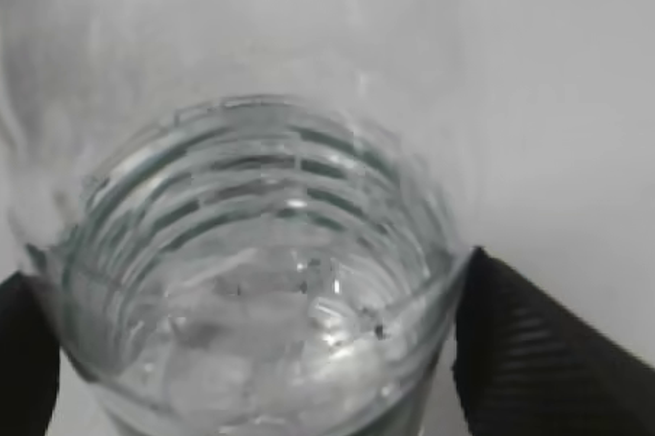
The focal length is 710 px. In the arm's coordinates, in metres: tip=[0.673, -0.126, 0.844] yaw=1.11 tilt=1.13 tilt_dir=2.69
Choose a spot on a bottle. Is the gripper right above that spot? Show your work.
Bottle: at (226, 80)
Going straight down, the gripper lands at: (256, 434)
Error right in the picture ≈ -0.009 m
Error up in the picture ≈ 0.126 m
Picture right, in the arm's axes = (cos(yaw), sin(yaw)) = (cos(1.11), sin(1.11)) = (0.445, 0.896)
Picture up, in the arm's axes = (-sin(yaw), cos(yaw)) = (-0.896, 0.445)
Move = error right × picture right + error up × picture up = -0.009 × (0.445, 0.896) + 0.126 × (-0.896, 0.445) = (-0.117, 0.048) m
Target = tip + move = (0.673, -0.126) + (-0.117, 0.048) = (0.556, -0.078) m
Length of the move = √((-0.117)² + 0.048²) = 0.126 m
Lined up (within 0.02 m)? 0.126 ≥ 0.02, so no
